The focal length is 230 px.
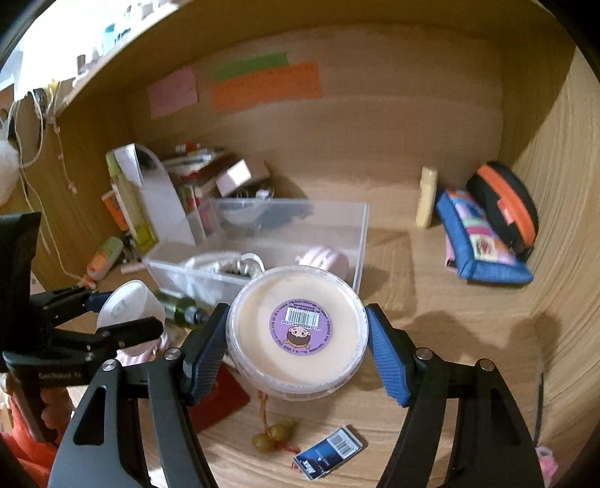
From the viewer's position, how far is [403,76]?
9.91 inches

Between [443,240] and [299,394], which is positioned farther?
[443,240]

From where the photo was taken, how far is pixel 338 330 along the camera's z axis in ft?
0.34

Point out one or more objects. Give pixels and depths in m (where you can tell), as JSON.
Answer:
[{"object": "clear smooth plastic bin", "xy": [352, 240]}, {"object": "glossy cream plastic tub", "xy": [296, 330], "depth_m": 0.104}, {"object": "dark green glossy glass-look bottle", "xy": [180, 306]}, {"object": "wood-grain desk", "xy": [443, 300], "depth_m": 0.235}]

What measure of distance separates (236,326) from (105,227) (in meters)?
0.50

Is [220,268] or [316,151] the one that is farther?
[316,151]

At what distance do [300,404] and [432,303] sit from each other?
18.4cm

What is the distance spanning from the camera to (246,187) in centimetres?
38.9

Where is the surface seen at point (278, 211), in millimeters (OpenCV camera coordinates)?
(-26, -55, 334)

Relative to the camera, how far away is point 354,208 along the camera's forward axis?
0.29 m

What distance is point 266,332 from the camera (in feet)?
0.34

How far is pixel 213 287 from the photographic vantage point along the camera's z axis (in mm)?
230

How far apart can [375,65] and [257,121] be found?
0.738 feet

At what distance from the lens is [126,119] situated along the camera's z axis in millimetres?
388

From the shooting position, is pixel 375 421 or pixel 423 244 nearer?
pixel 375 421

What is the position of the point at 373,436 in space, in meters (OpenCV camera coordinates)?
(0.063, 0.155, 0.137)

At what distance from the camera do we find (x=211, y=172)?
37.1cm

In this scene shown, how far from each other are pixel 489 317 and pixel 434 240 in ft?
0.52
